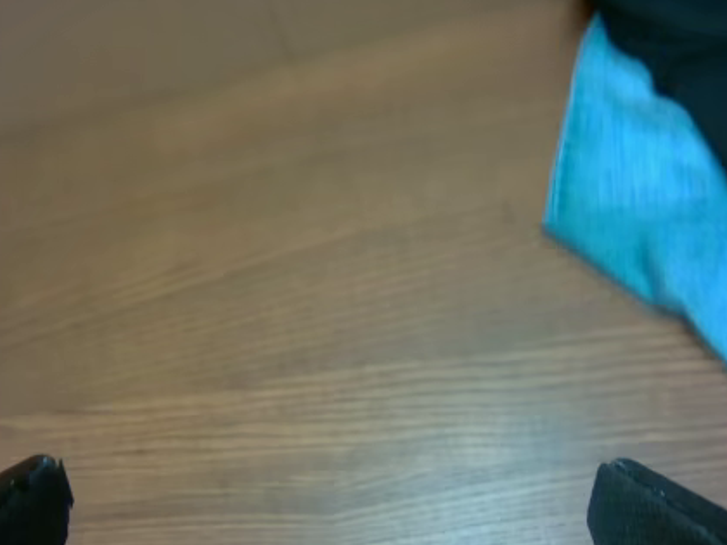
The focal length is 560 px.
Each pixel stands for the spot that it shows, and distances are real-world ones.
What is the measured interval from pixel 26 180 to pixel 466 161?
477mm

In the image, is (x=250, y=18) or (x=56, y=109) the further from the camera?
(x=56, y=109)

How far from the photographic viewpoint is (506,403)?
0.34 meters

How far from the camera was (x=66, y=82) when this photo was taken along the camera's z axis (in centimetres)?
60.5

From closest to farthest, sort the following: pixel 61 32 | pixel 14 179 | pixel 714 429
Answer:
pixel 714 429, pixel 61 32, pixel 14 179

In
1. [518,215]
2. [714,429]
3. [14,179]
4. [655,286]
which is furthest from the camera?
[14,179]

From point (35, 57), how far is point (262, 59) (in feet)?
0.79

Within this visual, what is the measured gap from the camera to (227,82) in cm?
61.7

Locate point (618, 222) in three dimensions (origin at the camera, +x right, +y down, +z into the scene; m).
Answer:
(0.169, -0.033, 0.383)

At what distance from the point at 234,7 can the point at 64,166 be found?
9.95 inches

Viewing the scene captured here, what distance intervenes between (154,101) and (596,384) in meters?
0.54

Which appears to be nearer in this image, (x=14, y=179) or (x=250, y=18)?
(x=250, y=18)

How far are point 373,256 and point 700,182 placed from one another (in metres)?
0.23

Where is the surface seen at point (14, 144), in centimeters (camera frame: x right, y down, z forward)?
(-42.1, -15.5, 65.0)

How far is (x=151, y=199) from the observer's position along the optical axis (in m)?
0.53

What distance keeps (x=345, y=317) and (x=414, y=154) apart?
164 millimetres

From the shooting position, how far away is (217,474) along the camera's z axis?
14.04 inches

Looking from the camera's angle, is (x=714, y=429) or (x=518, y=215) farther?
(x=518, y=215)

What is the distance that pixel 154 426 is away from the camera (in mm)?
387

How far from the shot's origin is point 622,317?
360mm

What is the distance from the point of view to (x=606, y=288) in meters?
0.37

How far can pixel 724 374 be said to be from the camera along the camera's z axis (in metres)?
0.33

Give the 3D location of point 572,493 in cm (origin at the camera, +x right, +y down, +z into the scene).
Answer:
(11.2, 12.0, 30.8)
